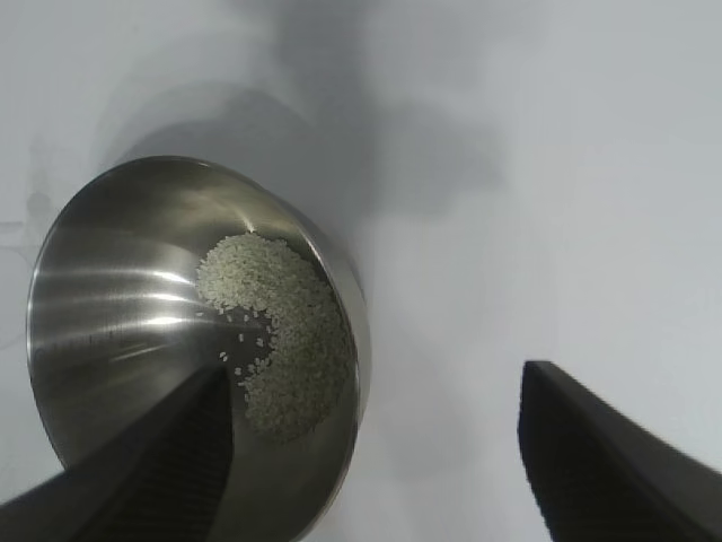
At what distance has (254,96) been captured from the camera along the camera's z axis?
353 mm

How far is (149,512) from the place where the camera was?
81 millimetres

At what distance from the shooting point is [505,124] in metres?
0.310

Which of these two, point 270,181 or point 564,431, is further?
point 270,181

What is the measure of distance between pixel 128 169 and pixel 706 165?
27.4 centimetres

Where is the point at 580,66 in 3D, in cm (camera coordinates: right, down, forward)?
(11.0, -9.8, 29.8)

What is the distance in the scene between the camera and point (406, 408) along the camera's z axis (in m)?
0.331

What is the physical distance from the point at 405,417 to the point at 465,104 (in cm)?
17.8

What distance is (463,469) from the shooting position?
0.322 meters

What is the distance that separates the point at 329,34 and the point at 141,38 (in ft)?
0.429

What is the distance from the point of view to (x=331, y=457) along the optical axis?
0.288 meters

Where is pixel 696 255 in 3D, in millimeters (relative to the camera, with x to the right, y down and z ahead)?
(161, -1, 284)

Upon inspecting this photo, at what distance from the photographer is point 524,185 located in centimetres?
30.8

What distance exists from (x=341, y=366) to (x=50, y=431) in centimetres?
14.9

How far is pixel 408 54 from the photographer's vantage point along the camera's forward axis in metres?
0.324

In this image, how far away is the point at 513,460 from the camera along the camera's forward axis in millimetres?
313

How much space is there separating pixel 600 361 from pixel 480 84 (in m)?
0.159

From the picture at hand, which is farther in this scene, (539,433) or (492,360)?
(492,360)

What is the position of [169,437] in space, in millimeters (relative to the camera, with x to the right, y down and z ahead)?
(-30, 27, 89)

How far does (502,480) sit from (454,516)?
0.115 feet

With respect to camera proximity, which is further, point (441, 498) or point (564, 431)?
point (441, 498)
